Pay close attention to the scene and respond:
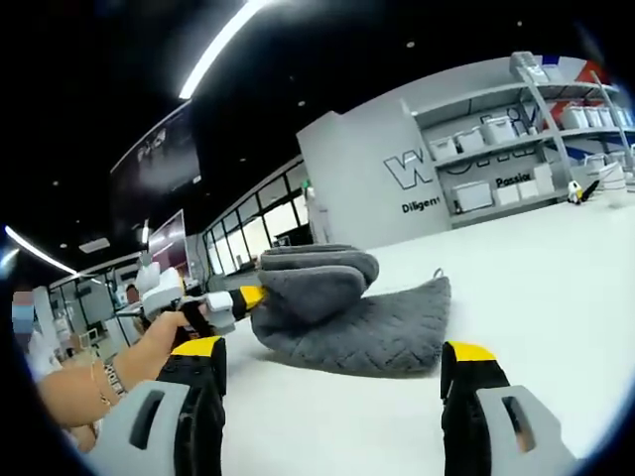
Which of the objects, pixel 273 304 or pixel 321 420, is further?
pixel 273 304

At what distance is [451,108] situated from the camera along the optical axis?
1.560m

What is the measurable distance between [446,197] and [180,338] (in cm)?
267.3

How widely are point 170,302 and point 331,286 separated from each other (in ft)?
0.655

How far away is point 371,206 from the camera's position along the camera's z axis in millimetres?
2764

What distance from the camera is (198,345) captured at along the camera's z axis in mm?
88

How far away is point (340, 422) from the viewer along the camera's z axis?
12.5 centimetres

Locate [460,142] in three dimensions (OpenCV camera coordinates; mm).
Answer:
(1293, -1044, 1593)

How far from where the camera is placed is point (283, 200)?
4.364m

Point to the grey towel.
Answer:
(358, 317)

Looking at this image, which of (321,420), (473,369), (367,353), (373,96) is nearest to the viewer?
(473,369)

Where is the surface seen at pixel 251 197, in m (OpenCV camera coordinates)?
(-1.959, -1.246, 4.887)

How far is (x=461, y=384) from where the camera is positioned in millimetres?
63

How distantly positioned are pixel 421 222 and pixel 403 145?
102.9cm

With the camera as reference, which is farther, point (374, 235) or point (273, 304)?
point (374, 235)

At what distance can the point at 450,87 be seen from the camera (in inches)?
69.87

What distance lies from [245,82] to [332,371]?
251.8 centimetres

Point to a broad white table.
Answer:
[556,297]

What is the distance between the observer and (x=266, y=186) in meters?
4.532
